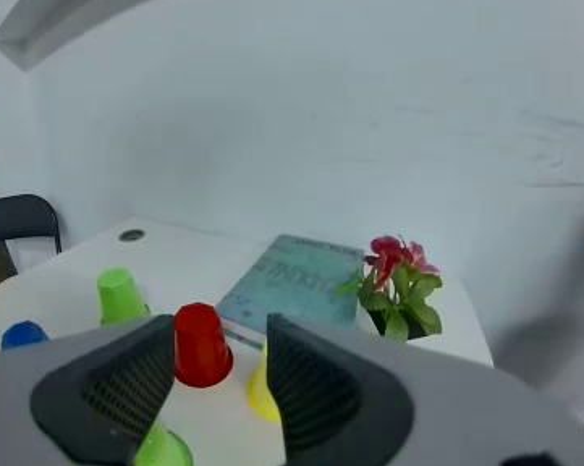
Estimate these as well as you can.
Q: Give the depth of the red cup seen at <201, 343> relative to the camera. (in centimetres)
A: 22.5 cm
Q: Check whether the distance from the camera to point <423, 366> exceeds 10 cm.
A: no
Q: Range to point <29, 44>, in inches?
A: 16.7 in
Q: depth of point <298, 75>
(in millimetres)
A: 375 mm
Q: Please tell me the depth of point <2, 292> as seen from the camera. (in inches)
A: 10.0 in
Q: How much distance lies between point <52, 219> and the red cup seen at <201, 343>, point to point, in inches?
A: 38.2 in
